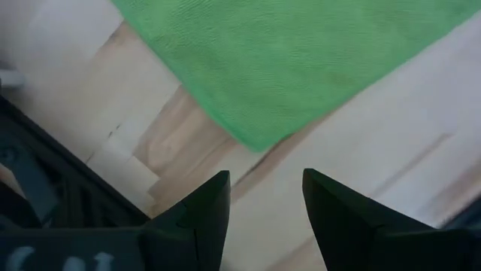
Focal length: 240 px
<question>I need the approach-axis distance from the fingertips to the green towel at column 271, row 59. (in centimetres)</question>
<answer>Looks like 8 centimetres.</answer>
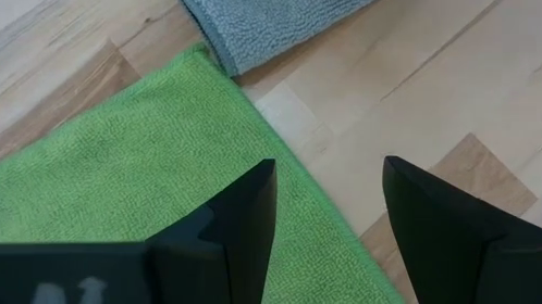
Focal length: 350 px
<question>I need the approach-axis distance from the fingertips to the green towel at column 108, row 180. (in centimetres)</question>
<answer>Looks like 6 centimetres.</answer>
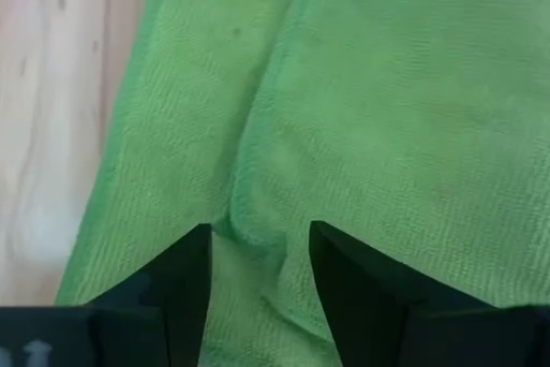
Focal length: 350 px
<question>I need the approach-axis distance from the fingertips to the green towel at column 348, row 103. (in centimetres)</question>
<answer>Looks like 4 centimetres.</answer>
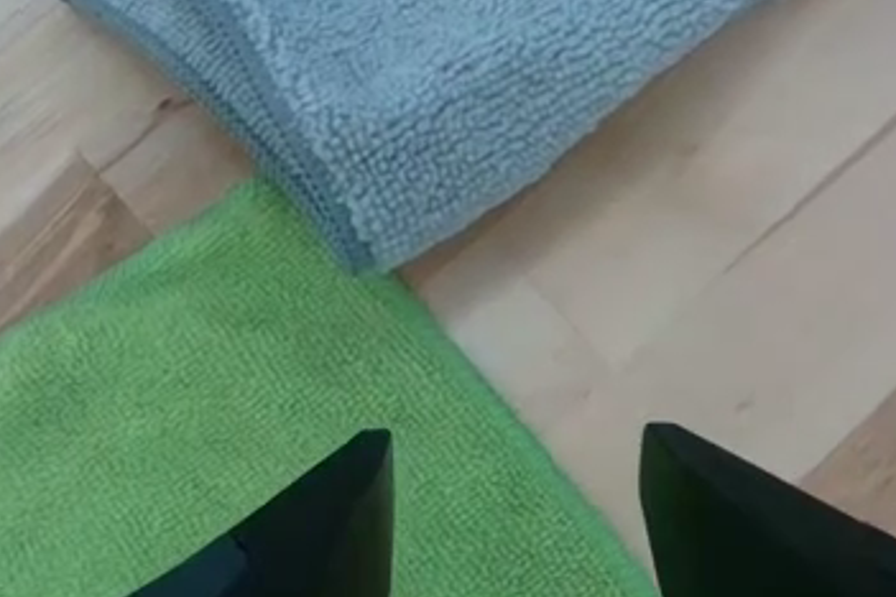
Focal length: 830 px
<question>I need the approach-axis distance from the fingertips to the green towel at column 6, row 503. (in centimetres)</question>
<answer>Looks like 6 centimetres.</answer>
